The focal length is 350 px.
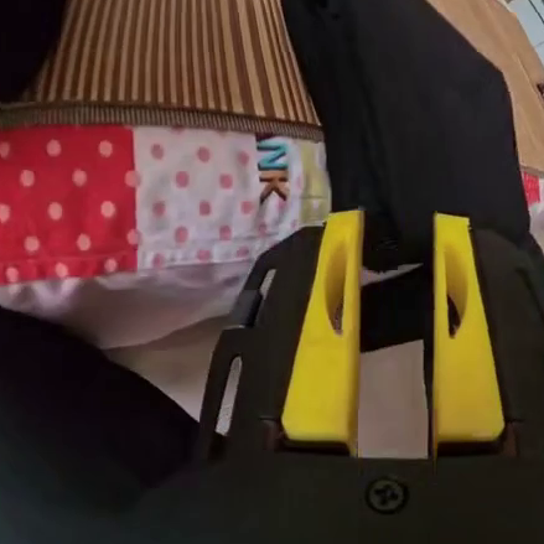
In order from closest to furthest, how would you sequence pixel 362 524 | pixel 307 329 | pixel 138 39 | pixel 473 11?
pixel 362 524, pixel 307 329, pixel 138 39, pixel 473 11

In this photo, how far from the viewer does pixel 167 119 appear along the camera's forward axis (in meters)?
0.20

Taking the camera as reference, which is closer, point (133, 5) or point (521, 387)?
point (521, 387)

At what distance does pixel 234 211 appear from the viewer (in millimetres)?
228

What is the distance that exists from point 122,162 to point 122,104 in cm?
3.4

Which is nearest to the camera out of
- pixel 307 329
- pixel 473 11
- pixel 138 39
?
pixel 307 329

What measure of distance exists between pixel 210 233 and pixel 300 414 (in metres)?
0.17

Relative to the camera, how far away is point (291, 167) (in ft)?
0.79

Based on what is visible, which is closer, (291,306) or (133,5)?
(291,306)

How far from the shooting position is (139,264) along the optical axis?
0.21m

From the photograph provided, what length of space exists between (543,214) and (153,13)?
2.527 ft

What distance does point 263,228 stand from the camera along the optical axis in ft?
0.78

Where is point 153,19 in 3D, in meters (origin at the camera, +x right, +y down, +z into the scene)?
(-0.097, -0.164, 0.204)

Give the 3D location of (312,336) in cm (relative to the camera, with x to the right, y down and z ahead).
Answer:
(0.9, 1.5, 8.2)

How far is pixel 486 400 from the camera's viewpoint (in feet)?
0.20

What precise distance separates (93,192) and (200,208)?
0.212ft

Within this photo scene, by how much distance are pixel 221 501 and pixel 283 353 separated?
0.115ft

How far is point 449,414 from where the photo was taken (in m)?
0.06

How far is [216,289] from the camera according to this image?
10.53 inches

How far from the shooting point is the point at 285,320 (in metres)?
0.09

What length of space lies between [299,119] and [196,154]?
0.09 meters

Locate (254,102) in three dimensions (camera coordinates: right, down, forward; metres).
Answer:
(-0.018, -0.117, 0.233)
